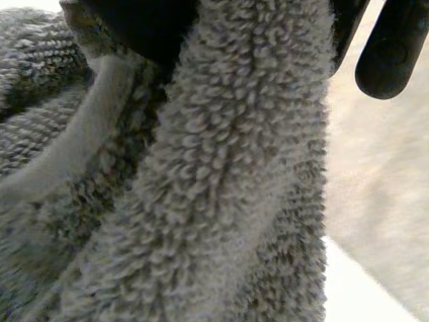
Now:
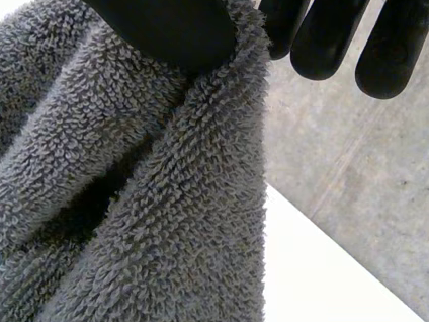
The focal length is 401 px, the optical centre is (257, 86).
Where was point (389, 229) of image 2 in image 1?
[419, 257]
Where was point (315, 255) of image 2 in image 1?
[337, 284]
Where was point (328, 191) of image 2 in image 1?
[350, 210]
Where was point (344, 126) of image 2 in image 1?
[372, 137]
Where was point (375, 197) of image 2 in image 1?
[405, 220]
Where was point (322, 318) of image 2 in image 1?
out of view
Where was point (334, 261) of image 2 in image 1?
[357, 291]
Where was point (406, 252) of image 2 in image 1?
out of view
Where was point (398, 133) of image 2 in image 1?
out of view
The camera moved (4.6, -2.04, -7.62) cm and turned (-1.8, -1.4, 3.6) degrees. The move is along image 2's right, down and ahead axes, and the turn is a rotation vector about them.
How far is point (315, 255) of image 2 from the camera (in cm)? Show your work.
In image 1: (337, 284)
Lens distortion: small
With the camera's turn undone = (337, 284) rotated by (1.8, 1.4, -3.6) degrees = (358, 264)
Disparity in x = 358 - 315 = 43 px
Pixels from centre = 358 - 257 = 101 px
Depth = (focal length * move right - pixels from centre * move ahead) / disparity = (401 * 4.6 - 101 * (-7.62)) / 43 = (1844.6 - (-769.62)) / 43 = 2614.22 / 43 = 60.8 cm
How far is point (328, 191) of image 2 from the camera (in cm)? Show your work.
In image 1: (350, 210)
Lens distortion: small
With the camera's turn undone = (350, 210) rotated by (1.8, 1.4, -3.6) degrees = (367, 191)
Disparity in x = 367 - 328 = 39 px
Pixels from centre = 367 - 257 = 110 px
Depth = (focal length * move right - pixels from centre * move ahead) / disparity = (401 * 4.6 - 110 * (-7.62)) / 39 = (1844.6 - (-838.2)) / 39 = 2682.8 / 39 = 68.8 cm
